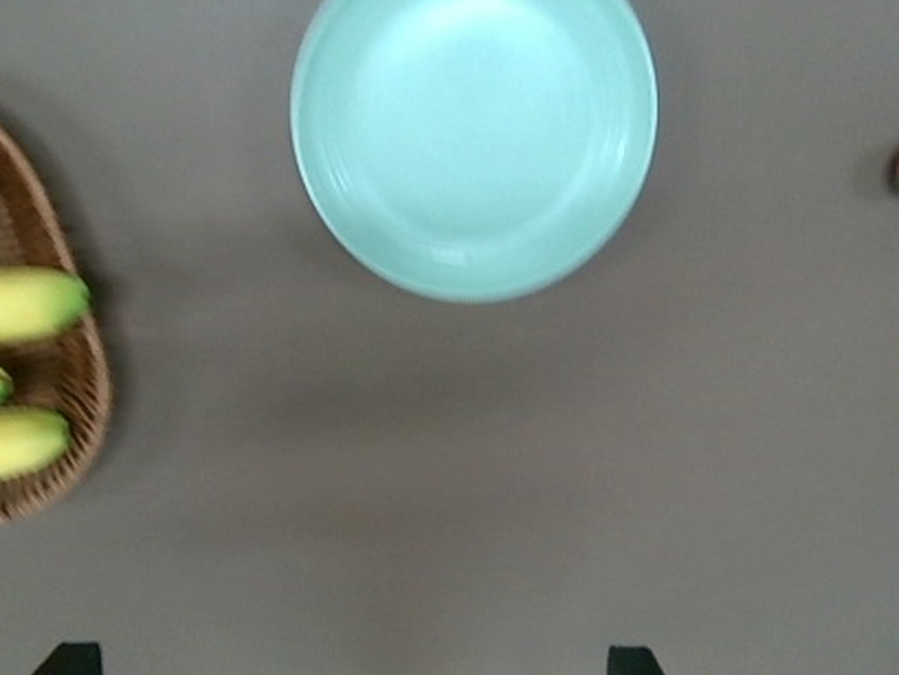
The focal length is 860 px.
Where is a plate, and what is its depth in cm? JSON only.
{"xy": [475, 91], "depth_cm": 47.4}
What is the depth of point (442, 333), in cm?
52.6
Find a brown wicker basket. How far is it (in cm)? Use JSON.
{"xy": [5, 227], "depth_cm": 49.1}
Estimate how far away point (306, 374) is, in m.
0.534
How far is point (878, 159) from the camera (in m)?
0.494
